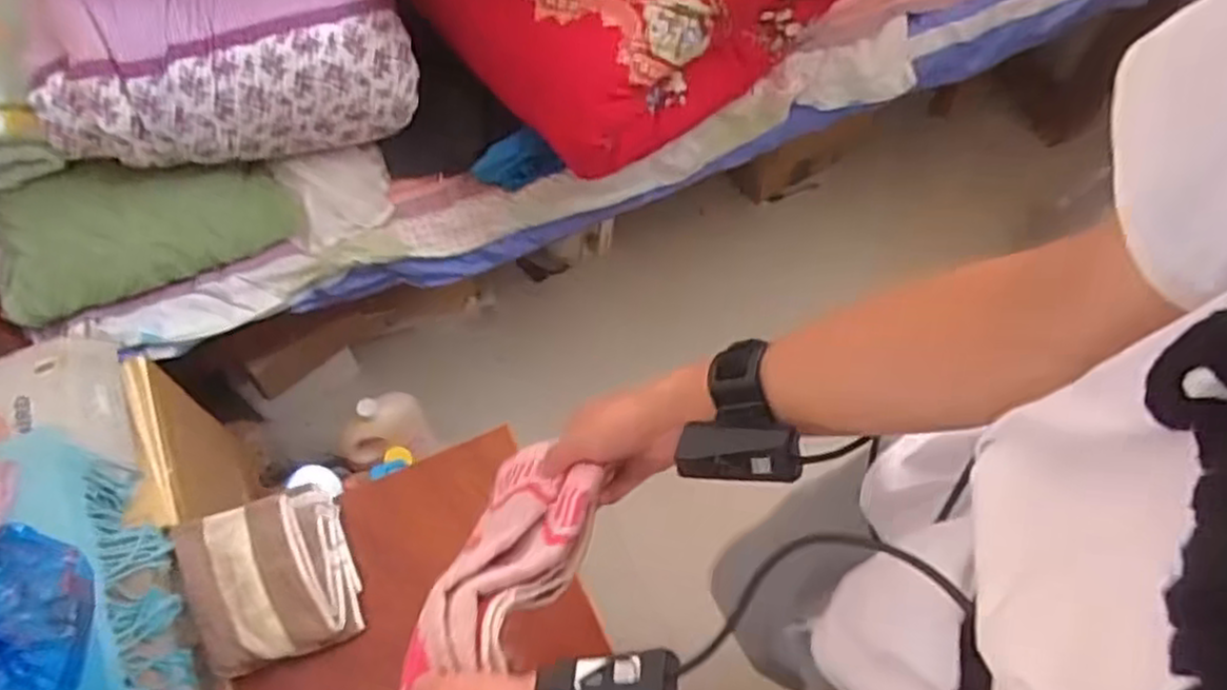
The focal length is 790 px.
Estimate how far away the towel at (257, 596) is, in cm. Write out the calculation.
Opposite edges: (187, 607), (353, 556)
Physical span ~ 19.8 cm
Apparent span = sqrt((353 - 187)**2 + (607 - 556)**2) = 174 px
Depth = focal length * physical span / apparent span = 790 * 19.8 / 174 = 89.9 cm
